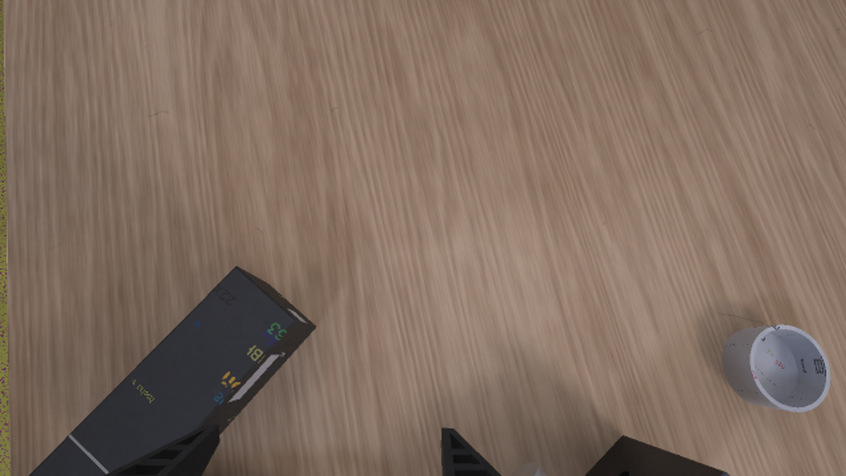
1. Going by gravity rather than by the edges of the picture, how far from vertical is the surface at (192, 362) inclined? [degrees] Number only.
90
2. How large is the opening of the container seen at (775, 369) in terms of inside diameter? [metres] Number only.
0.04
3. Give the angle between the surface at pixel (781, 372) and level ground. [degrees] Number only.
0
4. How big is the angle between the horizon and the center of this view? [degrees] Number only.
75
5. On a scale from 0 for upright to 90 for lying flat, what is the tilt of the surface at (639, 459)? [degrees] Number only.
0
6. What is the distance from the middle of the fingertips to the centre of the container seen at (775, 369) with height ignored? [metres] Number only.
0.20
